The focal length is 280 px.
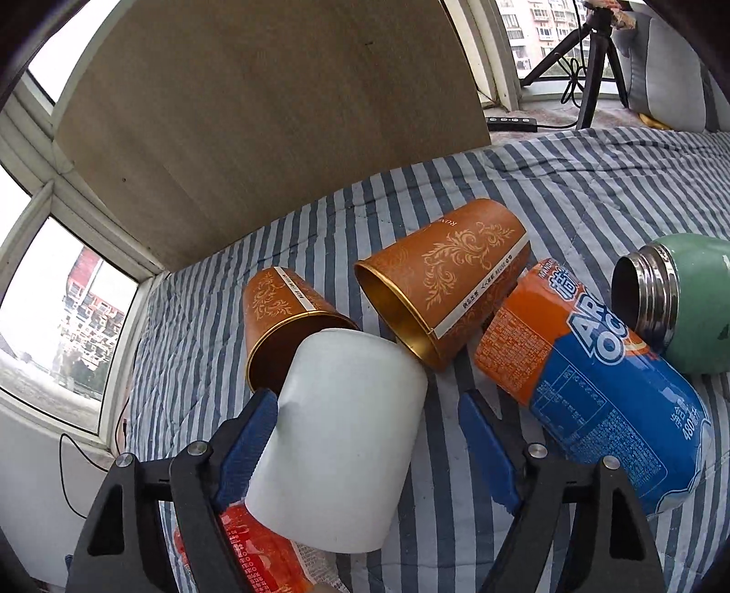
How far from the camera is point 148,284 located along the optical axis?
19.87 inches

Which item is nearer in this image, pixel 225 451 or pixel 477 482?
pixel 225 451

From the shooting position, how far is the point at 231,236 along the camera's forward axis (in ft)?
1.325

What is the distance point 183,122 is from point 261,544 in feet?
1.401

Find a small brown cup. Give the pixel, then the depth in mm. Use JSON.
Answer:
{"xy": [278, 314], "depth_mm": 140}

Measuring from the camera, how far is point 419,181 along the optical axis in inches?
9.57

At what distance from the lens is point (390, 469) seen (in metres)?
0.104

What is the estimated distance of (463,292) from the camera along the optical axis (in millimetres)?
115

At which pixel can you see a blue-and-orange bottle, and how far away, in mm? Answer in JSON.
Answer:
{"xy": [592, 378], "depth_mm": 71}

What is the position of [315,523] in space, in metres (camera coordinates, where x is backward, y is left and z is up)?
(-0.082, 0.019, -0.077)

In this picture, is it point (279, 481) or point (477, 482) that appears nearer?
point (279, 481)

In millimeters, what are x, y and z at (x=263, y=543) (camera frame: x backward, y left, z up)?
(-93, 47, -106)

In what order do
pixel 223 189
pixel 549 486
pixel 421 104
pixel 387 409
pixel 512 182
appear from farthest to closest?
pixel 223 189, pixel 421 104, pixel 512 182, pixel 387 409, pixel 549 486

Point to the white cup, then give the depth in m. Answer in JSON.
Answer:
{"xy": [338, 438], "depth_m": 0.100}

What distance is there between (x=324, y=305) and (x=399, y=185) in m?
0.166

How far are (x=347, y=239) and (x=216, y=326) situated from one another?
176 mm

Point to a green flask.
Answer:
(684,301)

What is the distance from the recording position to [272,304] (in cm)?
15.0

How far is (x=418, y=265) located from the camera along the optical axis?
119mm

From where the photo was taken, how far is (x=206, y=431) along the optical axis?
224mm

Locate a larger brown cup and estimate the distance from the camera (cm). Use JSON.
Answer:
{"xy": [437, 278], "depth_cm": 11.6}

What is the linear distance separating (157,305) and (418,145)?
48.9cm
